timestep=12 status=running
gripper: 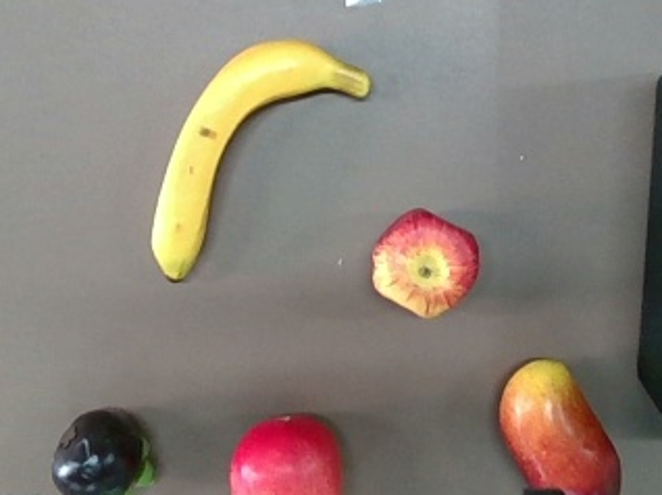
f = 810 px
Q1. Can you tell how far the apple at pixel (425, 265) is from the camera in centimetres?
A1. 50.3 cm

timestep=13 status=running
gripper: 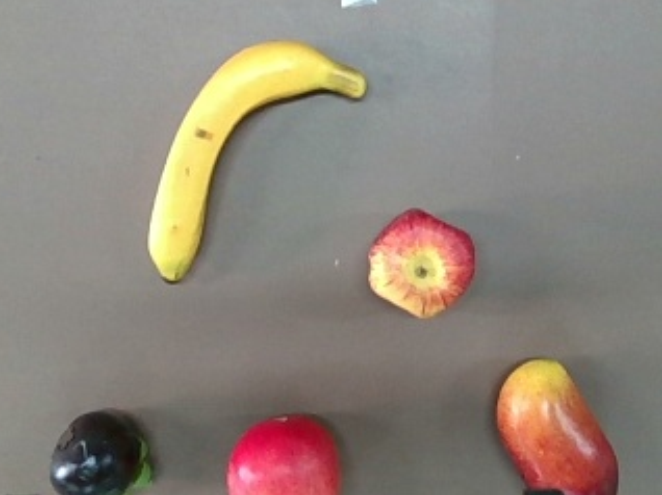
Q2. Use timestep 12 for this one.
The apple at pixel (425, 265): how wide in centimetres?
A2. 6.5 cm

